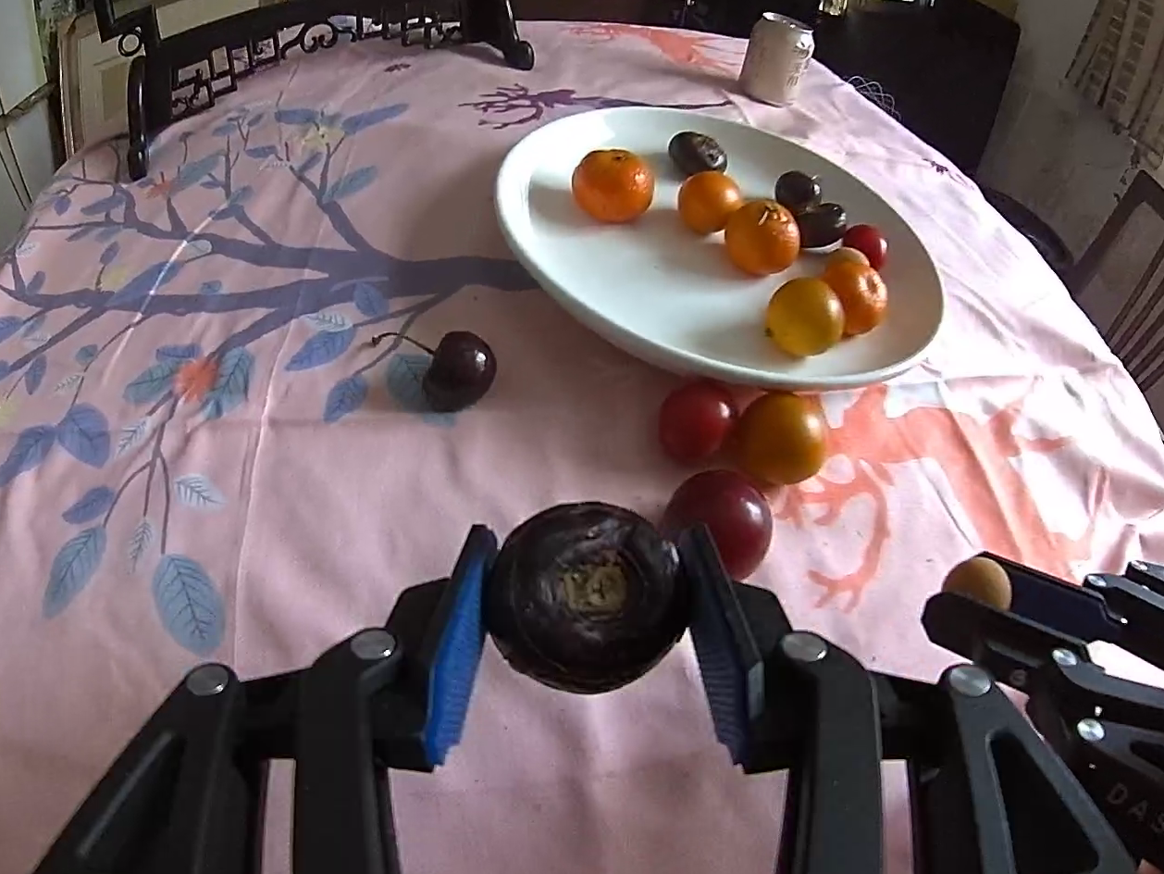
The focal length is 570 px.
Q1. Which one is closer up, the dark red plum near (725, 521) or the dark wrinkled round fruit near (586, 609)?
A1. the dark wrinkled round fruit

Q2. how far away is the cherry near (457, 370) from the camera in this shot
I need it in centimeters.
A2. 21.7 cm

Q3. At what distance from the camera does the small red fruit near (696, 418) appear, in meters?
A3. 0.209 m

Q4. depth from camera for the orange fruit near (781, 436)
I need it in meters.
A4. 0.202 m

